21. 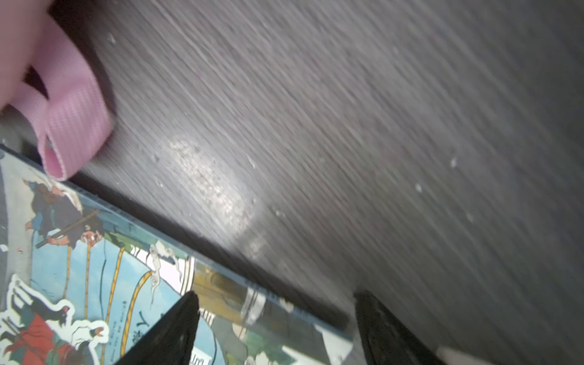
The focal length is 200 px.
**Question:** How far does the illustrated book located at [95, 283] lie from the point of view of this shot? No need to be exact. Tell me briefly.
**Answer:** About 5 in.

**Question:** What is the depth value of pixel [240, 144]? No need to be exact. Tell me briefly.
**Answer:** Maybe 4 in.

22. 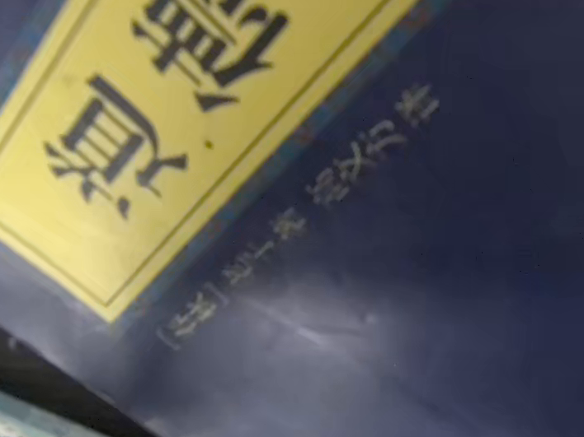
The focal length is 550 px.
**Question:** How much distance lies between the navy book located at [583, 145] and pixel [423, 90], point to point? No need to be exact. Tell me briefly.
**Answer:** Looks like 1 in.

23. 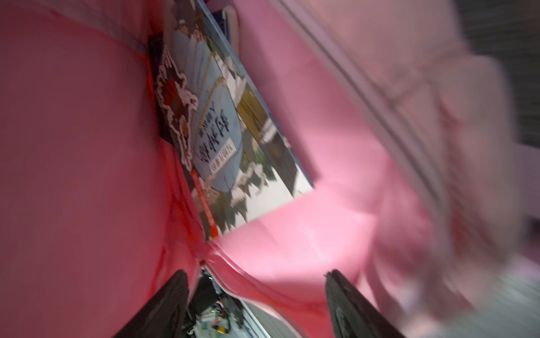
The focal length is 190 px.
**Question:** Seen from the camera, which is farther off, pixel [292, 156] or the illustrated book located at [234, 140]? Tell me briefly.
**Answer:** the illustrated book located at [234, 140]

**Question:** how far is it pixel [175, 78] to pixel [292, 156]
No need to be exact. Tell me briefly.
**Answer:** It's about 7 in.

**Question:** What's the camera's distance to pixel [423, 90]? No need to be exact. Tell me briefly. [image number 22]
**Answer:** The depth is 3 in.

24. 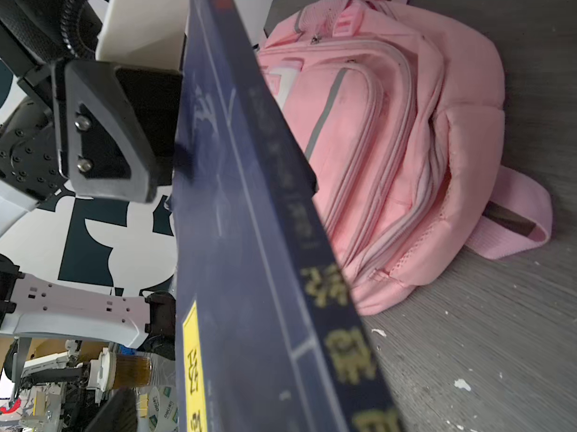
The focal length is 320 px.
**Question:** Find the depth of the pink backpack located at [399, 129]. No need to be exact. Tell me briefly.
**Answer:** The camera is 11 in from the pink backpack located at [399, 129].

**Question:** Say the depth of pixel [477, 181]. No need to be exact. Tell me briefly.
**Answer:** 10 in from the camera.

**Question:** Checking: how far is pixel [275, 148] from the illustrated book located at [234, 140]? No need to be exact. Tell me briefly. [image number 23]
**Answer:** The distance is about 2 in.

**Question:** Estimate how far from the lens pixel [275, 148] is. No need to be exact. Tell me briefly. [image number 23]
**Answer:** Roughly 5 in from the viewpoint.

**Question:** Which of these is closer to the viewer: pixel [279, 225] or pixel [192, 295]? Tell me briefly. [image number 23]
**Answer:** Going with pixel [279, 225].

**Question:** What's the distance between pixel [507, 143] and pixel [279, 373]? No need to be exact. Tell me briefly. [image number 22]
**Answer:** Looks like 2 in.

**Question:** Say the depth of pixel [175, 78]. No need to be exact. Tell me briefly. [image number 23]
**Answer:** I'd say 9 in.

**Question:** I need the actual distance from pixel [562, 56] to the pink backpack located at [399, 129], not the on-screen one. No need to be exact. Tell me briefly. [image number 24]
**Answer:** The distance is about 4 in.

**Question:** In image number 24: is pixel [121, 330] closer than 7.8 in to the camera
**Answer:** no

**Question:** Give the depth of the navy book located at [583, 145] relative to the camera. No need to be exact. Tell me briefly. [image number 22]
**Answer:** Maybe 3 in.

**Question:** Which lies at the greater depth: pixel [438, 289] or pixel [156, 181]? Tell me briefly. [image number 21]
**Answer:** That would be pixel [156, 181].

